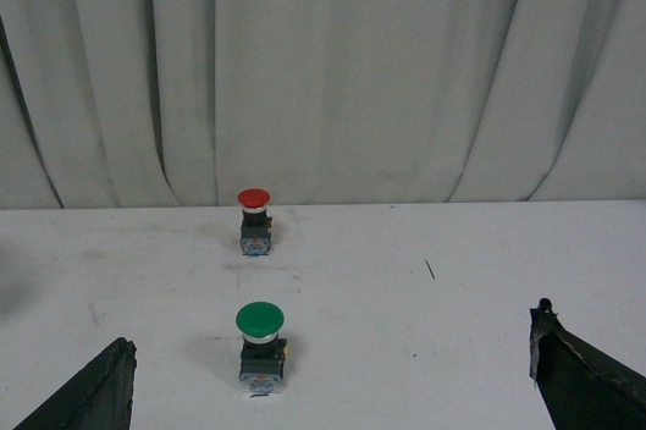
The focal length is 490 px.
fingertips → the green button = 28.7 cm
